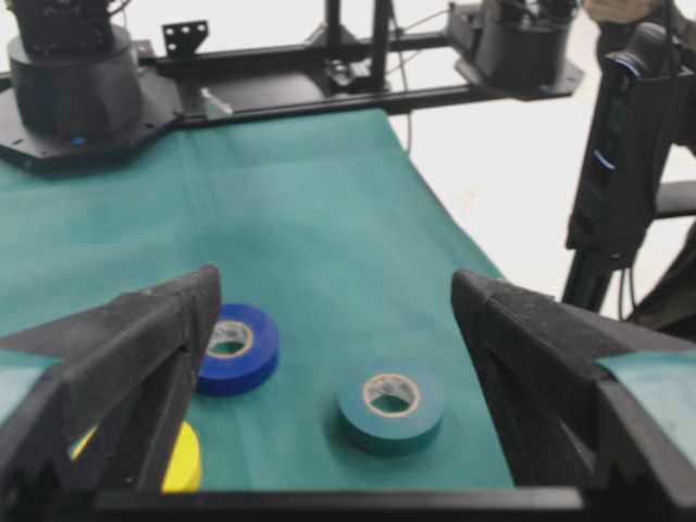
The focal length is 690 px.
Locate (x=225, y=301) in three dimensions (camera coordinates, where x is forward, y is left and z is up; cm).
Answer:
(56.1, 9.2, -3.7)

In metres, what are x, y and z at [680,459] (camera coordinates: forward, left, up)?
(0.084, -0.042, -0.025)

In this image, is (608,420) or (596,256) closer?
(608,420)

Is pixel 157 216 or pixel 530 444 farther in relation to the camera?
pixel 157 216

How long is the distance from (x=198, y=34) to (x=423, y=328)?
57.5 cm

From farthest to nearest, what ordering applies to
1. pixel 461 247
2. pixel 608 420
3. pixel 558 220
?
1. pixel 558 220
2. pixel 461 247
3. pixel 608 420

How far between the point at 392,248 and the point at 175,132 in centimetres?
30.7

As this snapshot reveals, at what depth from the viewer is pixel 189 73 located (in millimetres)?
912

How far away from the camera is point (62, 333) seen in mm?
114

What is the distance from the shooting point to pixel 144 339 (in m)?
0.120

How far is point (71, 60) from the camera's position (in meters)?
0.688

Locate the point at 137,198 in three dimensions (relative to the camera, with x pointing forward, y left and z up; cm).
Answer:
(67.2, 19.6, 5.6)

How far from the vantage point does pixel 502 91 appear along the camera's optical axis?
85.6 cm

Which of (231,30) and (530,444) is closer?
(530,444)

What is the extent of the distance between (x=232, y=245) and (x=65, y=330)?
0.507m

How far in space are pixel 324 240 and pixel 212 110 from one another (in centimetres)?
25.0

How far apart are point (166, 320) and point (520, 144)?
2546mm

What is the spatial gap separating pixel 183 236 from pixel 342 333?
0.611 feet

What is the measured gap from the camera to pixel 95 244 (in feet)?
2.013

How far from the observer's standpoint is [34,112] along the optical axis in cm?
71.2

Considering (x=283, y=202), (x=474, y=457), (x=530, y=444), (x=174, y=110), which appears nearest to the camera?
(x=530, y=444)

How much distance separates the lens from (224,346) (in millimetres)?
519

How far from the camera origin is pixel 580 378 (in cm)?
9.9
